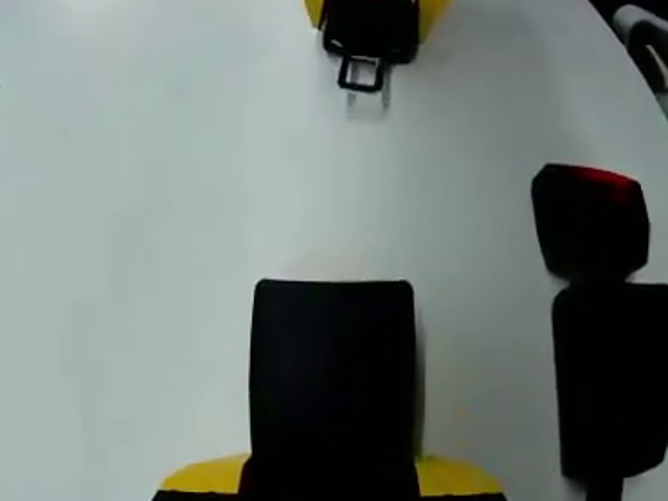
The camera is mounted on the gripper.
Operator: Could you estimate how far the spot at pixel (386, 152) is from the camera (cm)?
Robot: 16.9cm
Operator: Order the spot at pixel (330, 137) and the spot at pixel (62, 83) by distance to the camera: which is closest?
Robot: The spot at pixel (330, 137)
Operator: Is the camera more than 10cm away from the spot at pixel (254, 125)?
Robot: Yes
